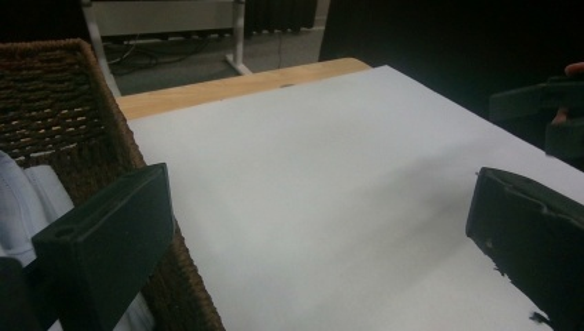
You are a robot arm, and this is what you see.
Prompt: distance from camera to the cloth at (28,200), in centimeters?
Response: It's roughly 24.6 cm from the lens.

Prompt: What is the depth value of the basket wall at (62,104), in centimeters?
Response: The basket wall at (62,104) sits about 29.5 cm away.

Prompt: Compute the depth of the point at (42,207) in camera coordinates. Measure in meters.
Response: Approximately 0.253 m.

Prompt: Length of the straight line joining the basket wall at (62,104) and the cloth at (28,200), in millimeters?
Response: My estimate is 104 mm.

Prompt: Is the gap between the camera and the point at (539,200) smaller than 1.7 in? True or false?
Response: False.

